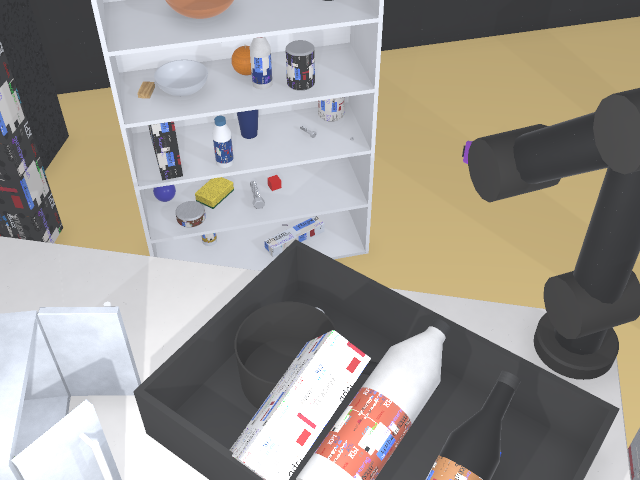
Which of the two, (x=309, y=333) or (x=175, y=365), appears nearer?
(x=175, y=365)

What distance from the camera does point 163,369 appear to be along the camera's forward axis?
1163mm

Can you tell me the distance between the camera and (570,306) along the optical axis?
1205 mm

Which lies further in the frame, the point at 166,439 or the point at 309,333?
the point at 309,333

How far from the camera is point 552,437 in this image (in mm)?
1209

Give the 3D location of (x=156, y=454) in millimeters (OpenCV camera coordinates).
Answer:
(-258, 338, 1193)

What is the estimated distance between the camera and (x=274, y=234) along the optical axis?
8.119 ft

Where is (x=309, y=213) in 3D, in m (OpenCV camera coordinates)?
(-0.031, -0.079, 2.246)

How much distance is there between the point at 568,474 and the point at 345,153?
3.852 ft

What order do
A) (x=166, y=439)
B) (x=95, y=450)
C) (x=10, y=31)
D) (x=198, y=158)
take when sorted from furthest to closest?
1. (x=10, y=31)
2. (x=198, y=158)
3. (x=166, y=439)
4. (x=95, y=450)

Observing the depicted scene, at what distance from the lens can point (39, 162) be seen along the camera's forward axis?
2303mm

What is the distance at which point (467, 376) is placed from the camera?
4.175 ft

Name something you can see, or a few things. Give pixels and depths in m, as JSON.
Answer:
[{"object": "bottle", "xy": [381, 410], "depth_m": 1.038}]

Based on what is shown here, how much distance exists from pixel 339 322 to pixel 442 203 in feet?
4.291

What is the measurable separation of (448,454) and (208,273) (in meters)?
0.628

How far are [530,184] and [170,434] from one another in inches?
26.94

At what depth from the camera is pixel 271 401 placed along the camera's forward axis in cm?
107.9

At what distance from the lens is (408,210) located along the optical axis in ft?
8.438
